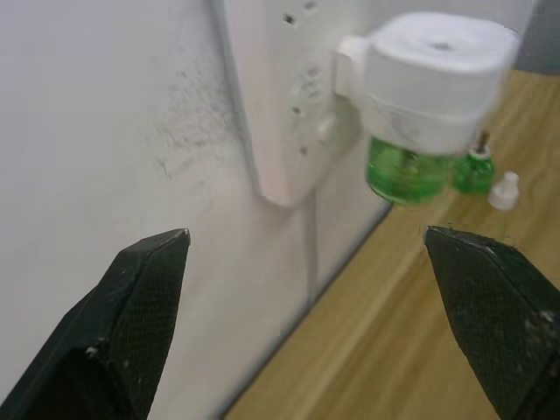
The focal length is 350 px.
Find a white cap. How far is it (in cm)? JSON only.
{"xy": [503, 190], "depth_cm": 39.3}
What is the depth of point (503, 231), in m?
0.390
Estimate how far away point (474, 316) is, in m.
0.077
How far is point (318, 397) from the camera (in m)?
0.309
